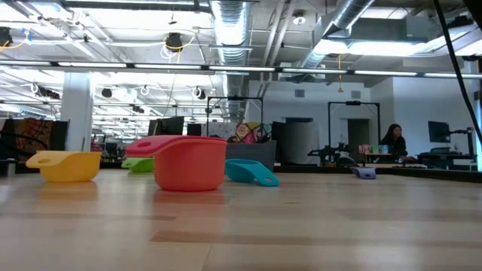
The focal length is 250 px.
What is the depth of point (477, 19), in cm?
33.2
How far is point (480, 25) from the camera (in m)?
0.335
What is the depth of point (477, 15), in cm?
33.0
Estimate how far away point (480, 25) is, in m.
0.335
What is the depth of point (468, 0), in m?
0.324
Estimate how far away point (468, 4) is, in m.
0.327
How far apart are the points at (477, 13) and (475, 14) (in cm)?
0.2
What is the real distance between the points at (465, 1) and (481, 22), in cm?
3.7
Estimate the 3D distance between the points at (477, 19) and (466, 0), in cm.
3.2
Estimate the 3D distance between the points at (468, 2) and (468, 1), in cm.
0.2
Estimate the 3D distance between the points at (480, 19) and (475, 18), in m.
0.005
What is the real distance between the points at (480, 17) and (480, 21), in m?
0.006
